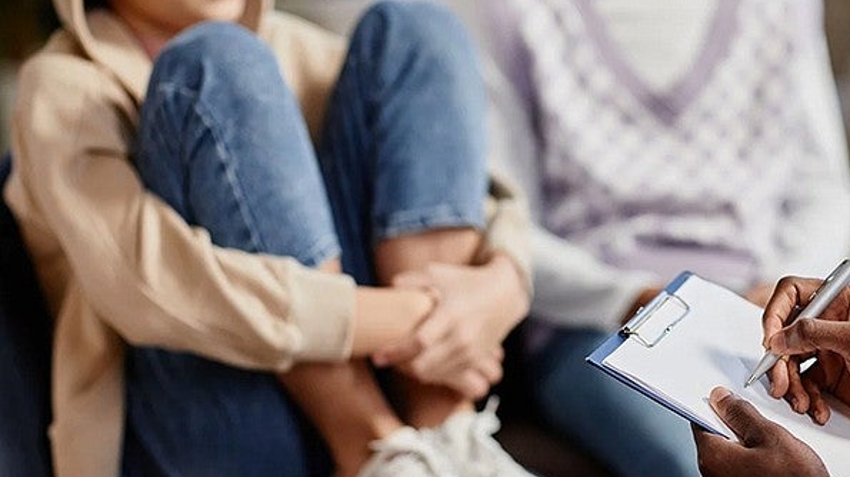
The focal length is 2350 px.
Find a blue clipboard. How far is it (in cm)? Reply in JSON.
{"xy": [649, 337], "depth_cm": 158.3}
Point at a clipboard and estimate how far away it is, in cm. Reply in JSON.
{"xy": [732, 349], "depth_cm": 161.2}
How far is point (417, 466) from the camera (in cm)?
185.4
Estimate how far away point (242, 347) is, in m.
1.792
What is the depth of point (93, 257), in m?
1.791
